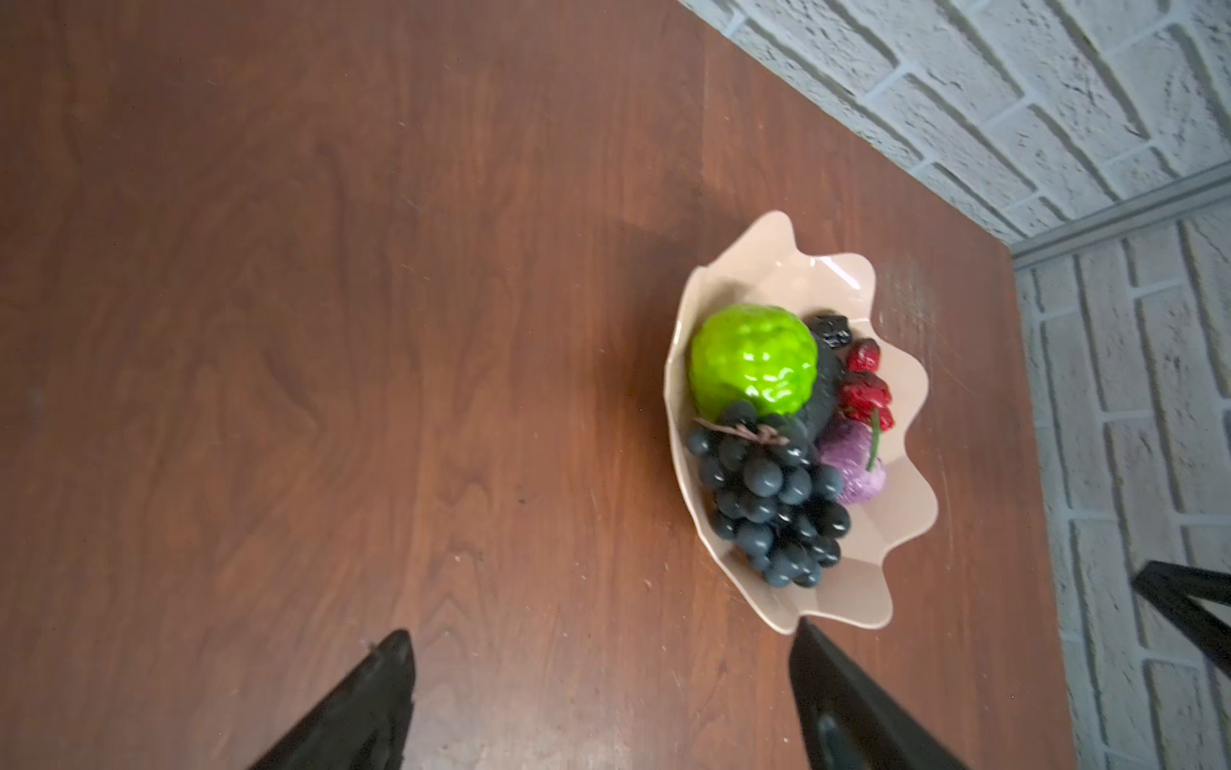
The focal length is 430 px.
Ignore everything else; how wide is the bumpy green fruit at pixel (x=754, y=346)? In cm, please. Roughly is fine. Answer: roughly 7 cm
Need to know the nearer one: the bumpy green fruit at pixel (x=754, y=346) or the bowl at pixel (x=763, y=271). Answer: the bumpy green fruit
